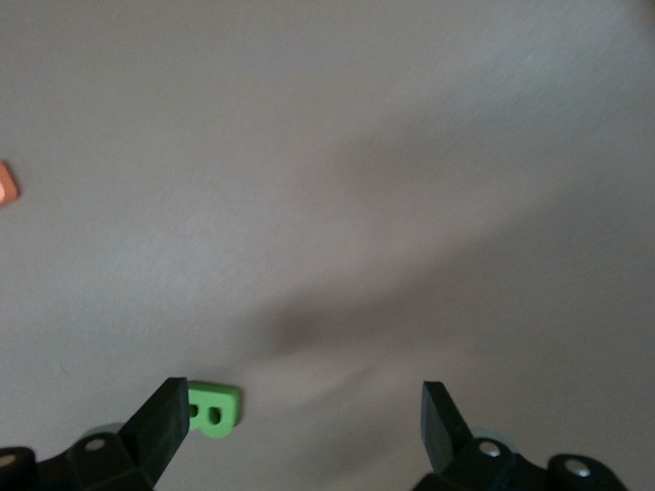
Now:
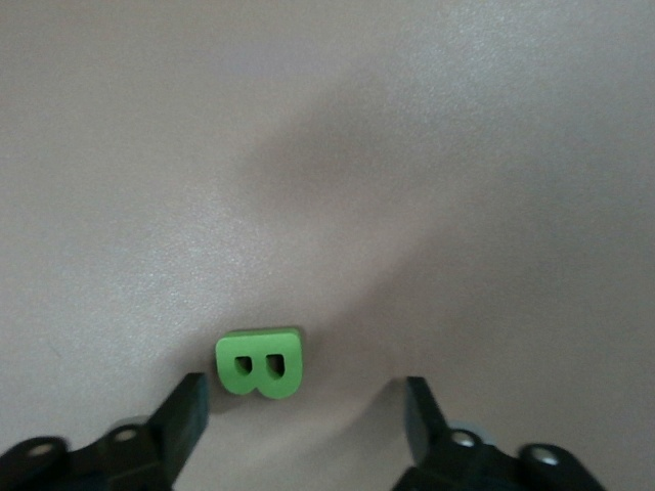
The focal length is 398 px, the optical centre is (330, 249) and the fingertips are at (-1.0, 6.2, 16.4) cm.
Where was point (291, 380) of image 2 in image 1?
[225, 427]
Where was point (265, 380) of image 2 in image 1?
[206, 423]
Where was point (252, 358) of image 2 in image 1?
[199, 406]
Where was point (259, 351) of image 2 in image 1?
[205, 402]
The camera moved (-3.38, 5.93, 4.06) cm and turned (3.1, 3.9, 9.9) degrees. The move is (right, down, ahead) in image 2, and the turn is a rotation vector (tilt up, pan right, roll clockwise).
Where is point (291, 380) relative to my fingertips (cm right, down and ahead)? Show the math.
Same point in image 1: (225, 427)
Lens distortion: small
Corrected for the turn = (225, 427) rotated by (-3.1, -3.9, -9.9) degrees = (228, 476)
Parallax in y = 476 - 380 = 96 px
Pixels from centre = 476 - 249 = 227 px
Depth = (focal length · move down - pixels from centre · move ahead) / parallax = (398 · 5.93 - 227 · 4.06) / 96 = (2360.14 - 921.62) / 96 = 1438.52 / 96 = 15.0 cm
Right of the camera = (x - centre x) · depth / focal length = (291 - 330) · 15.0 / 398 = -1.5 cm
Down from the camera = (y - centre y) · depth / focal length = (380 - 249) · 15.0 / 398 = 4.9 cm
Offset = (right, down, depth) - fingertips = (-1.5, 4.9, 15.0) - (-1.0, 6.2, 16.4) = (-0.5, -1.3, -1.4) cm
Would closing now pinch that exact spot? maybe
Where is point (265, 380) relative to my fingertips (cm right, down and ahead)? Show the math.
Same point in image 1: (206, 423)
Lens distortion: small
Corrected for the turn = (206, 423) rotated by (-3.1, -3.9, -9.9) degrees = (207, 476)
Parallax in y = 476 - 380 = 96 px
Pixels from centre = 476 - 249 = 227 px
Depth = (focal length · move down - pixels from centre · move ahead) / parallax = (398 · 5.93 - 227 · 4.06) / 96 = (2360.14 - 921.62) / 96 = 1438.52 / 96 = 15.0 cm
Right of the camera = (x - centre x) · depth / focal length = (265 - 330) · 15.0 / 398 = -2.4 cm
Down from the camera = (y - centre y) · depth / focal length = (380 - 249) · 15.0 / 398 = 4.9 cm
Offset = (right, down, depth) - fingertips = (-2.4, 4.9, 15.0) - (-1.0, 6.2, 16.4) = (-1.4, -1.3, -1.4) cm
Would closing now pinch that exact spot? maybe
